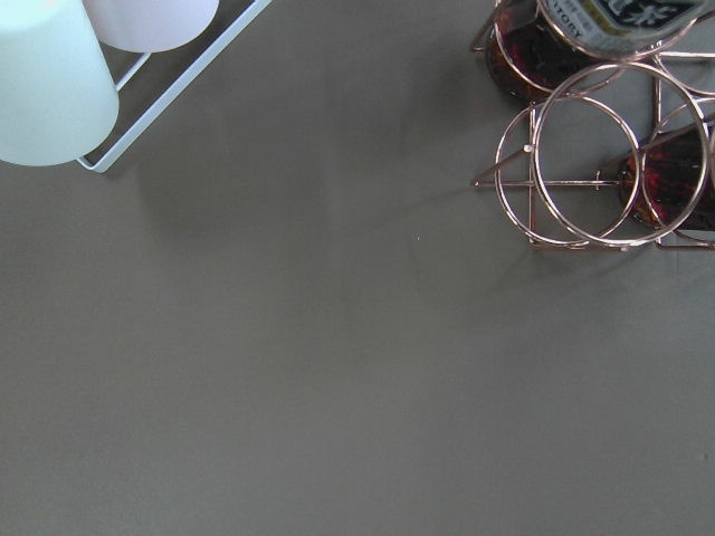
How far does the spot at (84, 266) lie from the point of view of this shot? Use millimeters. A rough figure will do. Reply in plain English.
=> The z-distance from the camera to the spot at (84, 266) is 355 millimetres.
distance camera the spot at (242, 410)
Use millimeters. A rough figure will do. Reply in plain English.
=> The distance from the camera to the spot at (242, 410) is 362 millimetres.
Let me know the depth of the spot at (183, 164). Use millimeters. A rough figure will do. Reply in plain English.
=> The spot at (183, 164) appears at a camera distance of 357 millimetres.
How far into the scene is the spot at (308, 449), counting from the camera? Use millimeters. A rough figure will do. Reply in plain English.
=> Measured from the camera, the spot at (308, 449) is 364 millimetres away.
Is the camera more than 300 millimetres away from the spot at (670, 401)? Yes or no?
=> yes
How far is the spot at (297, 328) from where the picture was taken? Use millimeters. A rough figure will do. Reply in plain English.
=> From where the picture was taken, the spot at (297, 328) is about 362 millimetres away.
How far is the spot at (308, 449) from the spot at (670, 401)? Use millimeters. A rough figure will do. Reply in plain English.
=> The straight-line distance between the spot at (308, 449) and the spot at (670, 401) is 262 millimetres.
